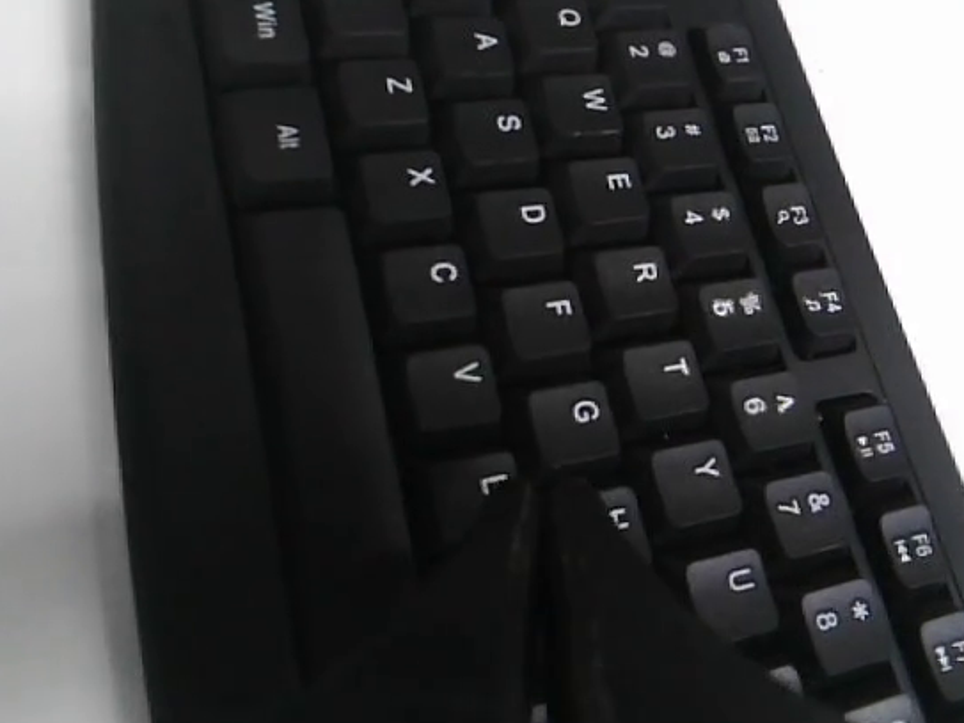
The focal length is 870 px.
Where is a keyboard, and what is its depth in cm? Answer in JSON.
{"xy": [464, 224], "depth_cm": 15.9}
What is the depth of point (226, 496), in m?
0.134
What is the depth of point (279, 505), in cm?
13.5
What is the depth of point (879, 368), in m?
0.174
